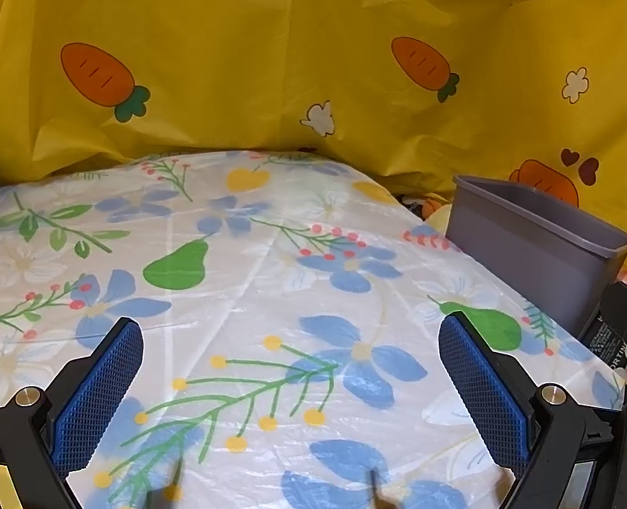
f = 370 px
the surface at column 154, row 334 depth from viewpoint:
254 millimetres
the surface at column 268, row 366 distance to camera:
246 millimetres
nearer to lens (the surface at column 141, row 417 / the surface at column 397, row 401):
the surface at column 141, row 417
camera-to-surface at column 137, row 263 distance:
325 millimetres
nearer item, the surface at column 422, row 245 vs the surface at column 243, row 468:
the surface at column 243, row 468
